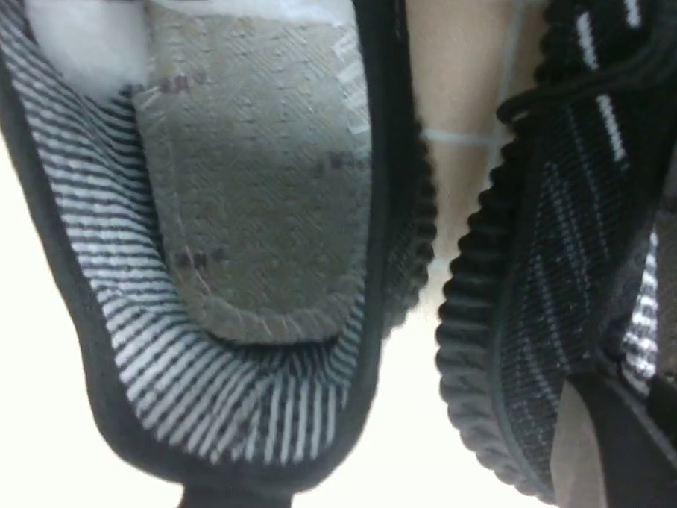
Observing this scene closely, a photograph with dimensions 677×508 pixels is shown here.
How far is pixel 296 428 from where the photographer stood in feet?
0.406

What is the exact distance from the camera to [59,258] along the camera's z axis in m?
0.131

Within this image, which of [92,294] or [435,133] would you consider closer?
[92,294]

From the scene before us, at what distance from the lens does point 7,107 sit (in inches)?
4.96

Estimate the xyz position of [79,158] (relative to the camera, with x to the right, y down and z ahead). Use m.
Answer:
(-0.054, -0.020, 0.144)

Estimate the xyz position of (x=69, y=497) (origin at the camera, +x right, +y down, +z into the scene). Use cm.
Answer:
(-9.7, 8.8, 24.7)

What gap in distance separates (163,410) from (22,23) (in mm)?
79

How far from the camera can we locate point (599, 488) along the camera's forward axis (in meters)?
0.087

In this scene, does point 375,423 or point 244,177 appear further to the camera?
point 375,423

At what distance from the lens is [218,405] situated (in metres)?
0.130

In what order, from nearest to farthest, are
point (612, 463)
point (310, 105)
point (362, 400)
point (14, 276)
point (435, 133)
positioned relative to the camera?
point (612, 463)
point (362, 400)
point (310, 105)
point (435, 133)
point (14, 276)

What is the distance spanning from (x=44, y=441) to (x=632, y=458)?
214 mm

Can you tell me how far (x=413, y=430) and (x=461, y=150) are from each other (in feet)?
0.312

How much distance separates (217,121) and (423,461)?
133 millimetres

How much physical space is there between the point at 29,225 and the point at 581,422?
0.185m

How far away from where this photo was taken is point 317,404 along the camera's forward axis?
0.128m

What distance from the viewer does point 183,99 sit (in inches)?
6.87

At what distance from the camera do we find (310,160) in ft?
0.564

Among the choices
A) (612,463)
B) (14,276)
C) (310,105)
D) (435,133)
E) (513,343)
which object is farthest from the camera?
(14,276)

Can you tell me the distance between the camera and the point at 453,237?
0.207 m

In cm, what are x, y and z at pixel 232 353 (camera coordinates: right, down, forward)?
(-2.4, 2.2, 15.1)

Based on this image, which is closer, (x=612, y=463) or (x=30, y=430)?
(x=612, y=463)

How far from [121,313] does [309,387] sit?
4.0 cm
